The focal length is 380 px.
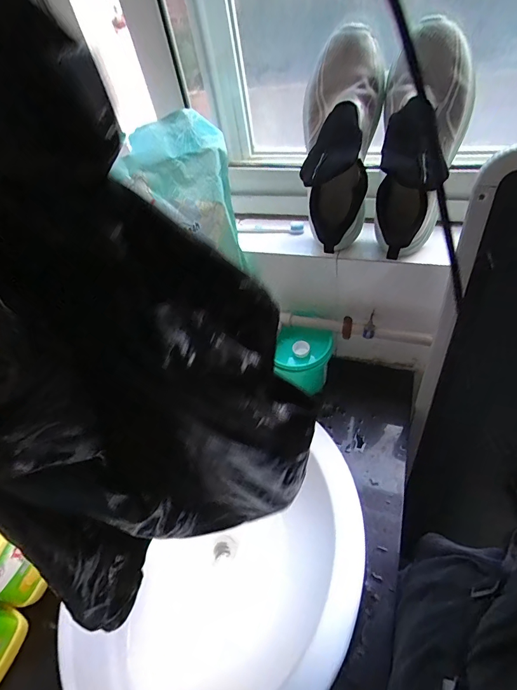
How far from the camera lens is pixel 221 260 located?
263 mm

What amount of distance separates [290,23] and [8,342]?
0.512 metres

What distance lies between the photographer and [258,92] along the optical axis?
0.637 m

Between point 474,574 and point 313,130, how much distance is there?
587mm

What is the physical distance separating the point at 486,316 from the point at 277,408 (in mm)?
449

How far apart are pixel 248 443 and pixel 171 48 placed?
1.971 ft

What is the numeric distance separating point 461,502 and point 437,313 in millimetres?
460

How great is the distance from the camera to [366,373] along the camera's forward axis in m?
0.797

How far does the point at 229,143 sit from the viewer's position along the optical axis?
685 millimetres

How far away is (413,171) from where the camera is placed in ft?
1.521

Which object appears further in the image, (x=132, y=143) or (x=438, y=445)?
(x=438, y=445)

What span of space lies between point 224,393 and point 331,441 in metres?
0.439

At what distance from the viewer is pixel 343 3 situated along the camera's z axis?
356 mm

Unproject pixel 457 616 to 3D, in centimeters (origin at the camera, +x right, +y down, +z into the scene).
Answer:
(19.5, 26.5, 37.3)

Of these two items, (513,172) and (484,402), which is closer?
(513,172)

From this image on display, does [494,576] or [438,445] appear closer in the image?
[494,576]

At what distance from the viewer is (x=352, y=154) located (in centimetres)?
48.7

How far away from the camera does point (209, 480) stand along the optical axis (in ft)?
1.298

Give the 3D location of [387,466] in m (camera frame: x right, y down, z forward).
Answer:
(0.226, 0.213, 0.669)

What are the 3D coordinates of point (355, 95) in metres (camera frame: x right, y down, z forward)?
(0.124, -0.317, 0.486)

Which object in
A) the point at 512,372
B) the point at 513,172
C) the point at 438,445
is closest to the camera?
the point at 513,172

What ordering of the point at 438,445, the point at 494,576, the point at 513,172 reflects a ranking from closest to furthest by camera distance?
the point at 494,576 < the point at 513,172 < the point at 438,445

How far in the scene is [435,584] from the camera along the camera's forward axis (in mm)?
447
